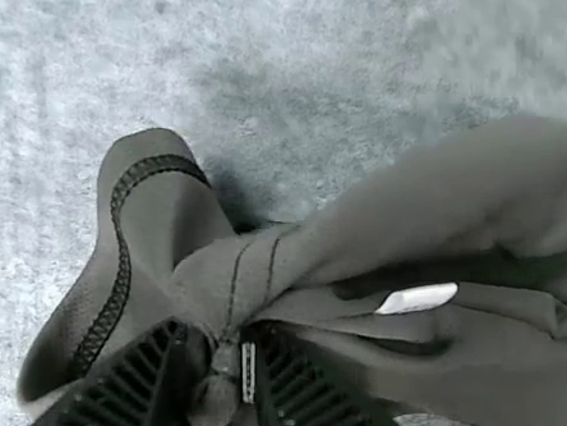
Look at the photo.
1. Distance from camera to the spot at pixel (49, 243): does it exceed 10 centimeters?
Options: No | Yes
Yes
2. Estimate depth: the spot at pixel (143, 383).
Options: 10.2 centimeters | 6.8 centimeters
10.2 centimeters
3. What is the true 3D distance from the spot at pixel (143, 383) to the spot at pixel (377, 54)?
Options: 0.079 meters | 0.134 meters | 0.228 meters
0.134 meters
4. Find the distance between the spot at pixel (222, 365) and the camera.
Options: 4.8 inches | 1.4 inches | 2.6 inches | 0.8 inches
4.8 inches
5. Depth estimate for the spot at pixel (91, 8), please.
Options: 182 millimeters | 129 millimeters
182 millimeters
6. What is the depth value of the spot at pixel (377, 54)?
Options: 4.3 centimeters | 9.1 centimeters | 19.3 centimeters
19.3 centimeters
